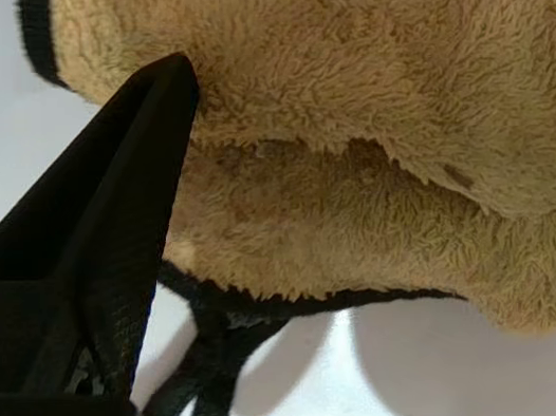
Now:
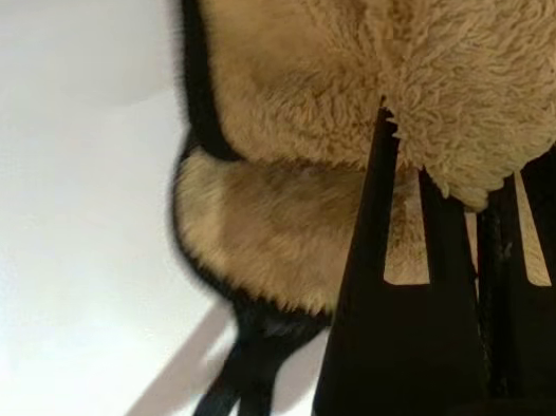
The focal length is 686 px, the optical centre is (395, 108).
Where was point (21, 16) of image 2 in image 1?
out of view
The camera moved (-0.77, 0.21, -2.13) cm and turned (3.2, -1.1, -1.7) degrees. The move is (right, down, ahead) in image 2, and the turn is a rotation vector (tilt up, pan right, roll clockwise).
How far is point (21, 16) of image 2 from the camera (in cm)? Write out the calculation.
Match in image 1: out of view, so can't triangulate
Depth ≈ 18.8 cm
